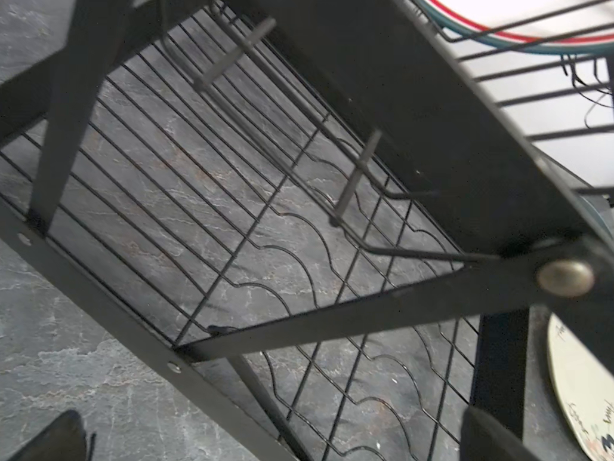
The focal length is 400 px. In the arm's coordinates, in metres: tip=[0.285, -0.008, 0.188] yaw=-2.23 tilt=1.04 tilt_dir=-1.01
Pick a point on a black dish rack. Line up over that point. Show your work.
Black dish rack: at (190, 209)
Spot straight below the gripper: (112, 425)
Gap right in the image: about 0.033 m
Gap up in the image: about 0.137 m
Image right, in the arm's axes = (cos(yaw), sin(yaw)) = (cos(-2.23), sin(-2.23)) = (-0.612, -0.790)
Image up, in the arm's axes = (-sin(yaw), cos(yaw)) = (0.790, -0.612)
Move = gap right * image right + gap up * image up = 0.033 * (-0.612, -0.790) + 0.137 * (0.790, -0.612) = (0.088, -0.110) m
Target = tip + move = (0.285, -0.008) + (0.088, -0.110) = (0.373, -0.118) m
Length of the move = sqrt(0.088^2 + (-0.110)^2) = 0.141 m
Lined up already (within 0.02 m)? 0.141 >= 0.02, so no
